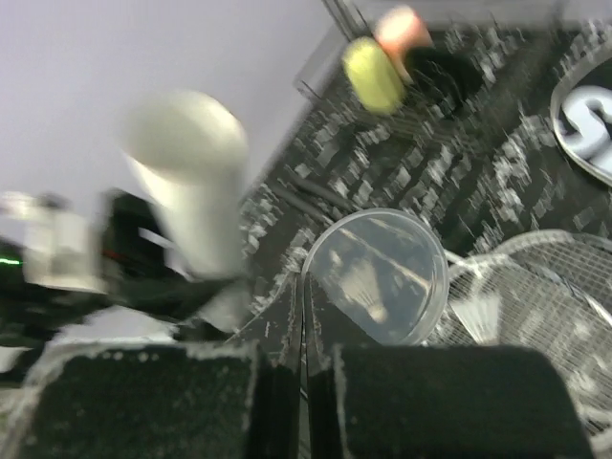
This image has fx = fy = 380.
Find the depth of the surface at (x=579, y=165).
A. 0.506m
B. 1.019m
A
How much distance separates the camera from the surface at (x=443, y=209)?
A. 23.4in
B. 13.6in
A
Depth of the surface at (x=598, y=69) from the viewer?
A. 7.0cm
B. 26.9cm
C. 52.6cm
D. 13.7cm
C
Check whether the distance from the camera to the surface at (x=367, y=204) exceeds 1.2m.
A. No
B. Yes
A
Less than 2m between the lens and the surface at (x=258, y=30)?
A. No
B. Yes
B
